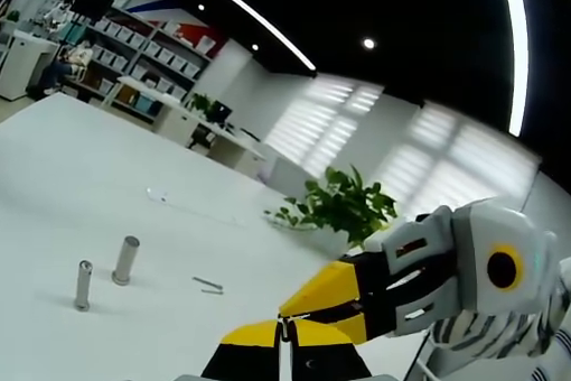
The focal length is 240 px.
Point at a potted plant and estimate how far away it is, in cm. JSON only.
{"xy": [346, 208], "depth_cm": 87.9}
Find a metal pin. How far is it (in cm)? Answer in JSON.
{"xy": [122, 273], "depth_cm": 23.4}
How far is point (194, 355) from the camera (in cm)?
22.7
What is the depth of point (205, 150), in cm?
390.5
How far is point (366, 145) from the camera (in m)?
2.906
